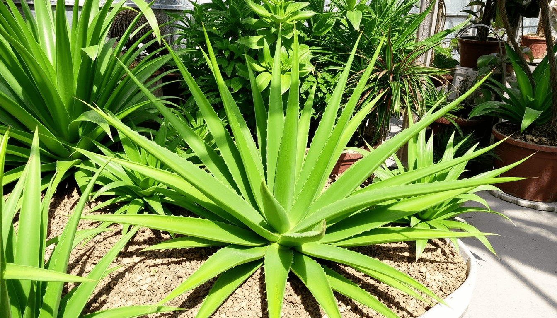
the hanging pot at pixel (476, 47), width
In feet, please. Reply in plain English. I'd estimate 0.7 ft.
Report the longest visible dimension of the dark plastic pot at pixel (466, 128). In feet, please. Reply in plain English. Maybe 0.8 ft.
